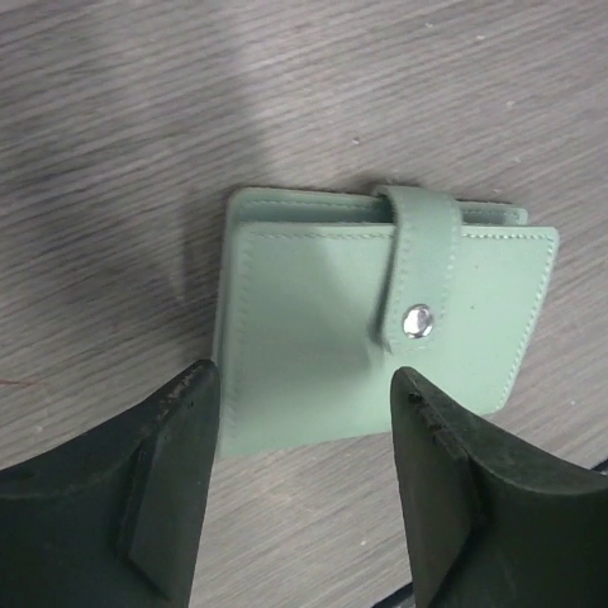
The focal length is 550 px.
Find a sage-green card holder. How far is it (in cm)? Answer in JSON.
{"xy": [384, 281], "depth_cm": 14.8}
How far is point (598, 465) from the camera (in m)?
0.293
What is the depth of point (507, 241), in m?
0.160
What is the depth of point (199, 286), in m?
0.149
